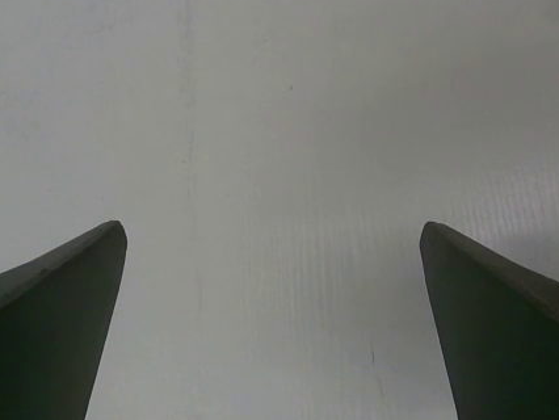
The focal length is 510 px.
- Compute the norm of the vector from the surface at (x=171, y=84) to the surface at (x=389, y=194).
a: 11.1 cm
b: 19.9 cm
c: 35.8 cm
- b
- From this vantage point, how far off is the surface at (x=120, y=78)?
a: 42.2 cm
b: 22.8 cm
- a
- Between the surface at (x=294, y=106) and the surface at (x=120, y=78), how far is it?
a: 83.7 cm
b: 29.5 cm
c: 17.5 cm
d: 49.7 cm
- c
- Could you check which is nearer to the camera, the surface at (x=171, y=84) or the surface at (x=389, y=194)?
a: the surface at (x=171, y=84)
b: the surface at (x=389, y=194)
- b
- Depth-wise, which is further back, the surface at (x=290, y=302) or the surface at (x=134, y=138)?
a: the surface at (x=134, y=138)
b: the surface at (x=290, y=302)
- a
